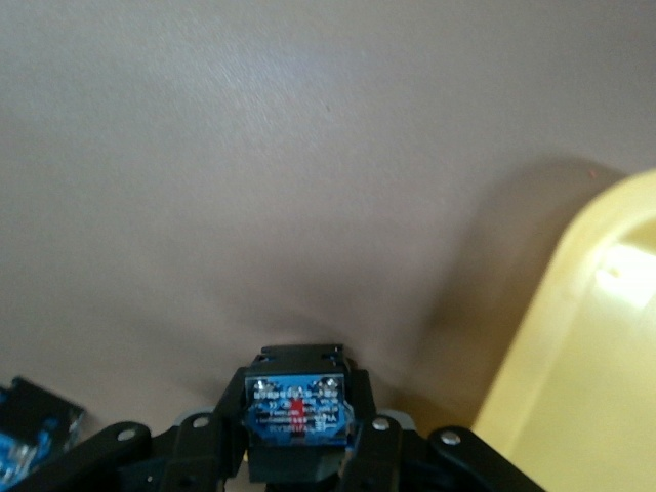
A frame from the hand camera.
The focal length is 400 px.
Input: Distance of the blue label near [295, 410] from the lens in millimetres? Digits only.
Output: 127
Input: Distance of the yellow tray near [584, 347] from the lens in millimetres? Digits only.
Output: 149
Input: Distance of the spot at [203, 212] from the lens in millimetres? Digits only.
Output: 151
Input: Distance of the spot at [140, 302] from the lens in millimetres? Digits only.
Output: 156
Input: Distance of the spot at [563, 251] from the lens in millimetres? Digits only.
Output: 137
